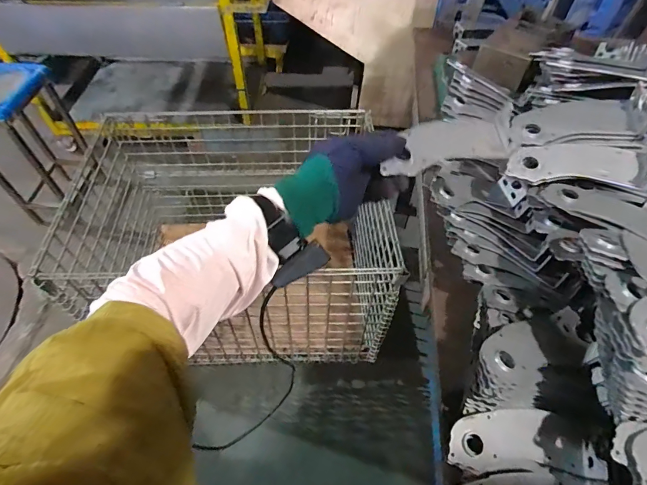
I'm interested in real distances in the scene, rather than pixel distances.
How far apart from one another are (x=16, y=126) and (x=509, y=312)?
1.553 m

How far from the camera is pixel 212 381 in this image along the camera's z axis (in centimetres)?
118.0

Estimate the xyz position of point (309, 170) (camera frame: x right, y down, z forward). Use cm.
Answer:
(-1.5, -7.6, 39.2)

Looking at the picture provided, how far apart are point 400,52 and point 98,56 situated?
1.525 meters

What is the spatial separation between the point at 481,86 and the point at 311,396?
994 mm

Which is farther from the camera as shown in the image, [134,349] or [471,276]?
[471,276]

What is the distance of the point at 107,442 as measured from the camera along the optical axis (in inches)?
8.23

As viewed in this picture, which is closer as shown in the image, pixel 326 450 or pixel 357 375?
pixel 326 450

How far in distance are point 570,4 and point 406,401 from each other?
55.20 inches

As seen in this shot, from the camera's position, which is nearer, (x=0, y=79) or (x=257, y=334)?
(x=257, y=334)

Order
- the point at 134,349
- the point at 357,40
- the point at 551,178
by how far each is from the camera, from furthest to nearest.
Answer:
the point at 357,40, the point at 551,178, the point at 134,349

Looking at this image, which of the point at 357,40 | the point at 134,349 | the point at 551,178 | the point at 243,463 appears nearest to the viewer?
the point at 134,349

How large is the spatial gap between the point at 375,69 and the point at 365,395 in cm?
131.8

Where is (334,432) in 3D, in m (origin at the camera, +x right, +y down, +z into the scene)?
(0.036, 0.594, 1.160)

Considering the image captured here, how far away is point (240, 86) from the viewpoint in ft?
5.335

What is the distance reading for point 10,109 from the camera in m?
1.214

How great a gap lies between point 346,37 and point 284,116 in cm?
69.3

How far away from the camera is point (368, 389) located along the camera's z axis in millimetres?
1235

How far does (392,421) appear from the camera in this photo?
118.2cm

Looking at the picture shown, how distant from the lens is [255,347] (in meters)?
1.110

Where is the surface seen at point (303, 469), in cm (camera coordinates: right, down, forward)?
(-5.8, 67.2, 109.6)

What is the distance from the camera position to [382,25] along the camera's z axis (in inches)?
61.61

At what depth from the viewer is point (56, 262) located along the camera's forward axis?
82.8cm
